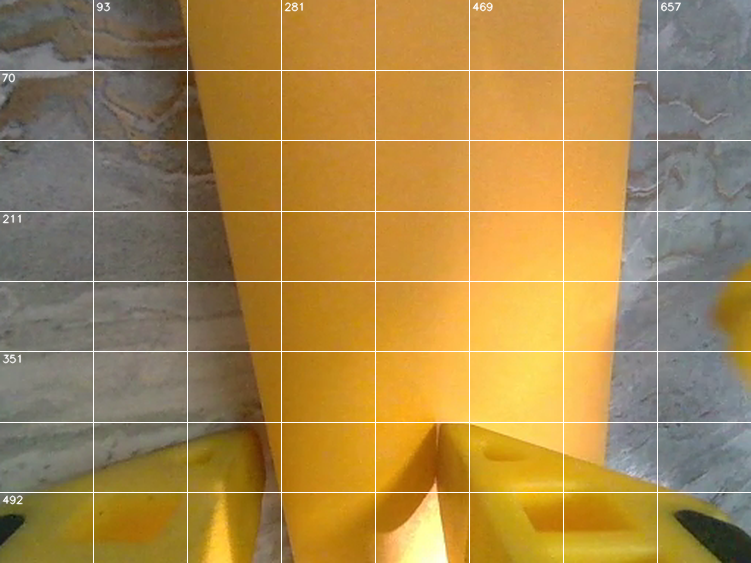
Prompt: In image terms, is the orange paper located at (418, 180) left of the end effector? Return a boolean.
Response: False

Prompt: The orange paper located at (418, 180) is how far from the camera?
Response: 8.7 cm.

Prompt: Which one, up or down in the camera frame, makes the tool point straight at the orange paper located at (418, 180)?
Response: Up.

